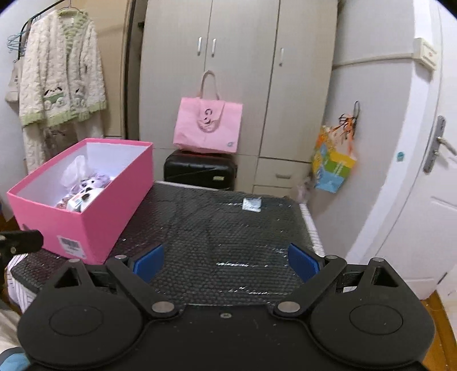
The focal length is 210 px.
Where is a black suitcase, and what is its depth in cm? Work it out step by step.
Pixel: (200, 171)
Edges: (164, 164), (236, 173)
Size in the image = √((236 - 164)² + (173 - 164)²) = 73 px
Real size ≈ 35.7 cm
Depth = focal length · real size / size in the image = 210 · 35.7 / 73 = 102.7 cm
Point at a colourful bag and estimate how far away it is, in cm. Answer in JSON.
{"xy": [331, 165], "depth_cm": 79.5}
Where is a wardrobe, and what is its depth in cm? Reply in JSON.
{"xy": [236, 71], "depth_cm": 95.8}
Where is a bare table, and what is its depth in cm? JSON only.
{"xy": [228, 228], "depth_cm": 40.6}
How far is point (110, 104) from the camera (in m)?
1.103
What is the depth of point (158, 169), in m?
1.223
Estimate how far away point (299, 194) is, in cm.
123.0
